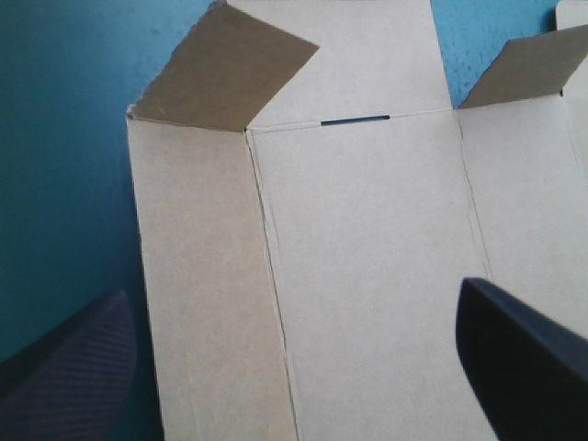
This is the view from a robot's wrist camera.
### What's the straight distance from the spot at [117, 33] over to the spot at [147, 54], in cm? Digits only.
2.5

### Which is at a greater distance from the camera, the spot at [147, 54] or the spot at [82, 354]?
spot at [147, 54]

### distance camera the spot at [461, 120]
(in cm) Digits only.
39.3

